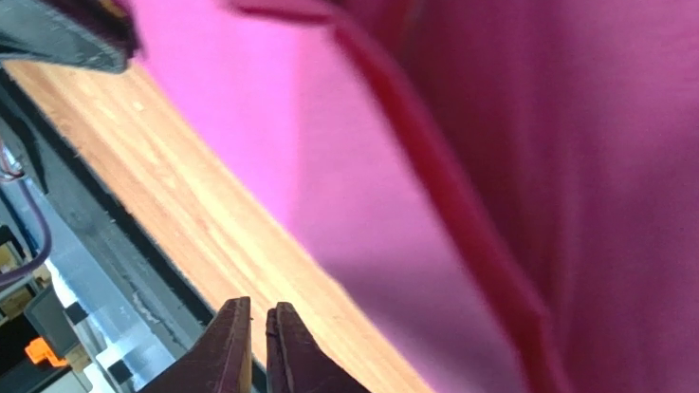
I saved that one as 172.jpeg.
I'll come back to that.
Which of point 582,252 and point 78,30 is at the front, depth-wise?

point 582,252

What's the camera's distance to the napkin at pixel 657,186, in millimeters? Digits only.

79

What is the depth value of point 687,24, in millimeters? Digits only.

67

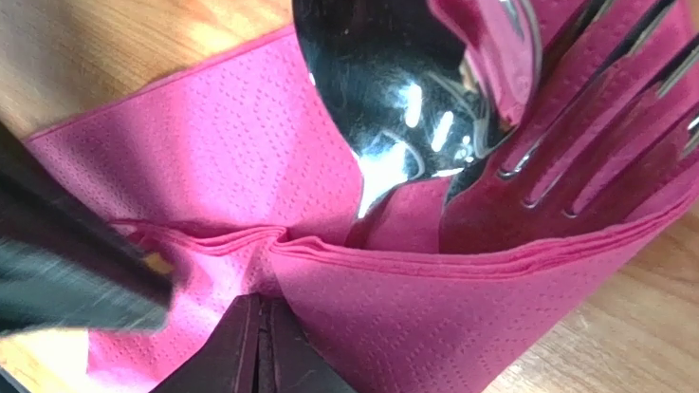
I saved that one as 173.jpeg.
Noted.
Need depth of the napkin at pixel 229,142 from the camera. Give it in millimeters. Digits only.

126

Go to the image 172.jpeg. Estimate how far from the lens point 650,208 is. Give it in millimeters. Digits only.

81

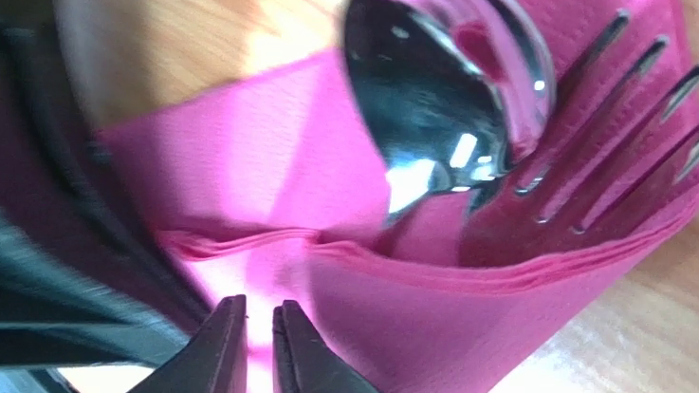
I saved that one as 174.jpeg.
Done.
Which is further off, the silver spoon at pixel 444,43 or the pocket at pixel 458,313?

pocket

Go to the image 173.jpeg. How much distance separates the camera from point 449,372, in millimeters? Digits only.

115

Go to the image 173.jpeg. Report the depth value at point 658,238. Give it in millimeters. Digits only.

96

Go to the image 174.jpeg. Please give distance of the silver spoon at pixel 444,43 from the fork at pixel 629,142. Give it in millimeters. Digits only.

31

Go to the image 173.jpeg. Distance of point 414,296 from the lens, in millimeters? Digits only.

109

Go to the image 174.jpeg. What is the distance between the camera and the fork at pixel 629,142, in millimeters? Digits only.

96

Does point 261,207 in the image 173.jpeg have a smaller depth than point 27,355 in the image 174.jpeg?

yes

